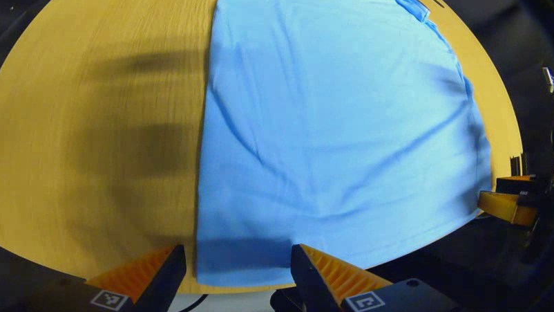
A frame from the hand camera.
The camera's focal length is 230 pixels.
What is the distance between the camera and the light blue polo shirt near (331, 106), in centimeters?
18 cm
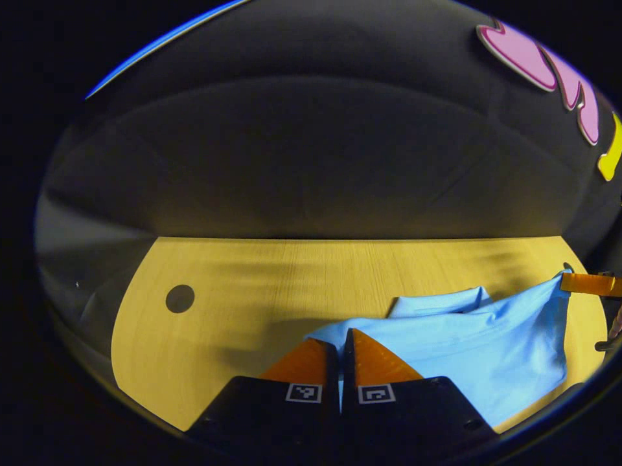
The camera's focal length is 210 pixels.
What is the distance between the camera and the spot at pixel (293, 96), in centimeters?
11 cm
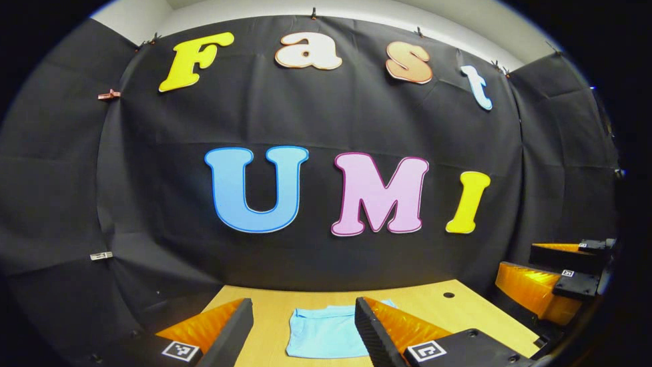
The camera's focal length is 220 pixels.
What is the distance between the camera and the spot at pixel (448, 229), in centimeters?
77 cm
